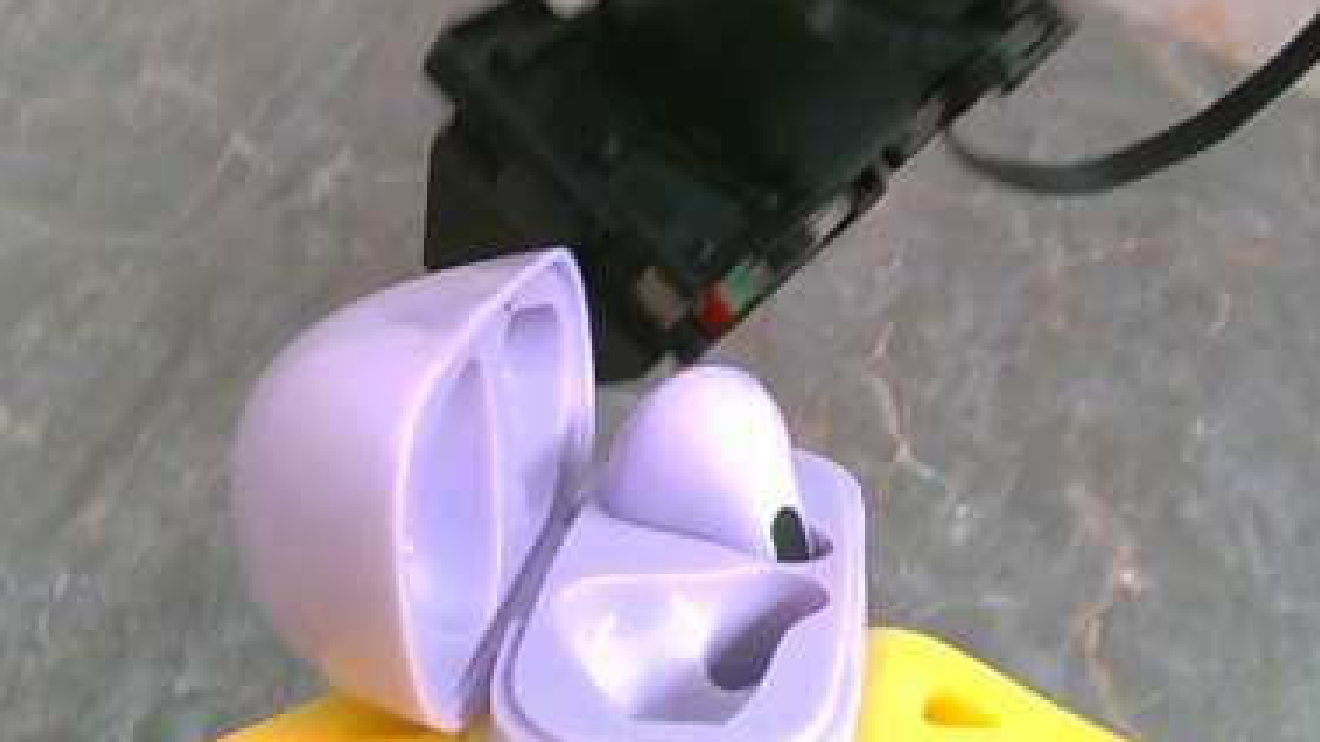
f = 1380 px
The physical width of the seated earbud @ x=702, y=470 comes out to 0.5 inches.
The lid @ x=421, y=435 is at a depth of 2.8 inches.
